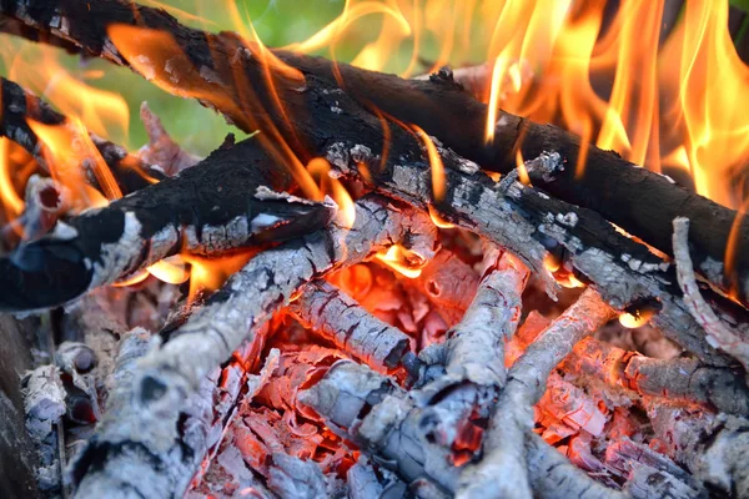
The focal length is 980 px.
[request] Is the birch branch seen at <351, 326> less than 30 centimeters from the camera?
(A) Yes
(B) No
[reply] B
